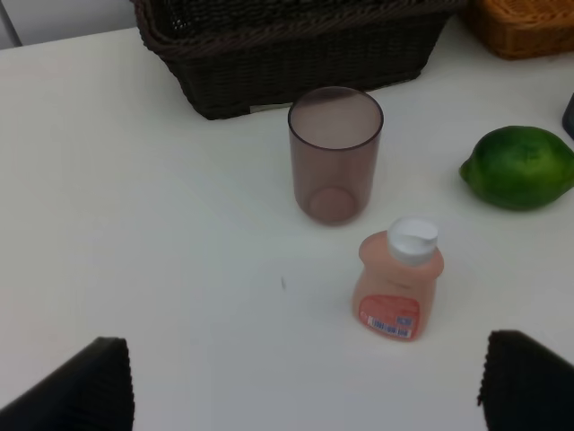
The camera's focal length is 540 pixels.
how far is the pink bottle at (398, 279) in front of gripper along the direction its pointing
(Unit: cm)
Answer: Approximately 18.5 cm
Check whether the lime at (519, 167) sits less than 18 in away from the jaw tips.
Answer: Yes
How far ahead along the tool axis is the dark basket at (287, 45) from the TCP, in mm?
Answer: Approximately 392 mm
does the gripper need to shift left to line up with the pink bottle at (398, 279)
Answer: No
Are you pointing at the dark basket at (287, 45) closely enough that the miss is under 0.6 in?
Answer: No
